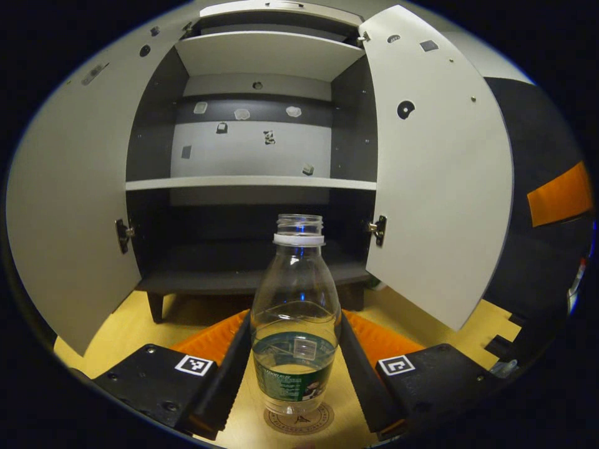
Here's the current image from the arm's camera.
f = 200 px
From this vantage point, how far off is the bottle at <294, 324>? approx. 0.10 metres
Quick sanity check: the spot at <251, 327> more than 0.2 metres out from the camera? no
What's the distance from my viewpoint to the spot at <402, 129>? approx. 0.27 metres
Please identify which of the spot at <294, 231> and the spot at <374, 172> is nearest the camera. the spot at <294, 231>
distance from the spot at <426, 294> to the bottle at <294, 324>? approx. 0.24 metres
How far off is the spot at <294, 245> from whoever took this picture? approx. 0.12 metres
